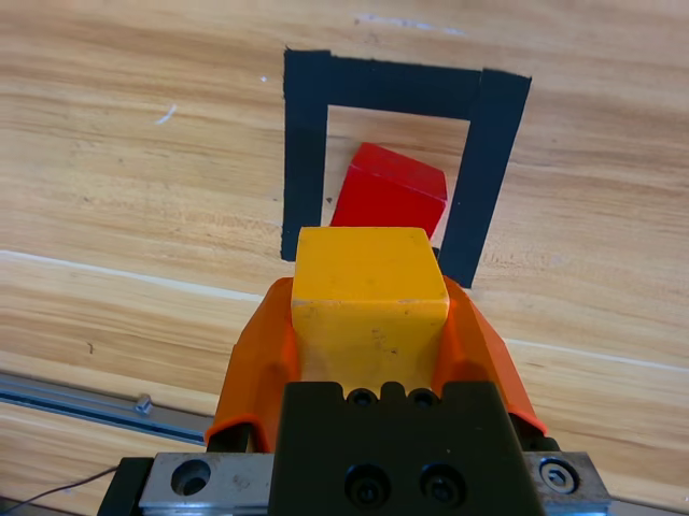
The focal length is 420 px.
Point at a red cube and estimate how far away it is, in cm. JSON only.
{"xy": [391, 190], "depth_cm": 16.0}
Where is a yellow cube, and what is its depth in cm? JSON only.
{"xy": [369, 292], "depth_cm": 11.6}
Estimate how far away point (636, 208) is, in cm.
18.6
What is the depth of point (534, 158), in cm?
18.3
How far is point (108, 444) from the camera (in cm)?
34.9
